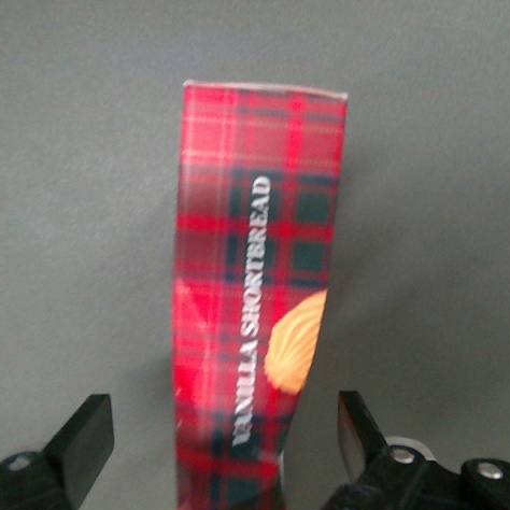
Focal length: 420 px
> In the camera on the hand, the box located at (255, 269) is how much up or down from the gripper center line, in mm?
60 up
> How far do the fingertips need to slide left or right to match up with the box located at (255, 269), in mm?
13 to the right
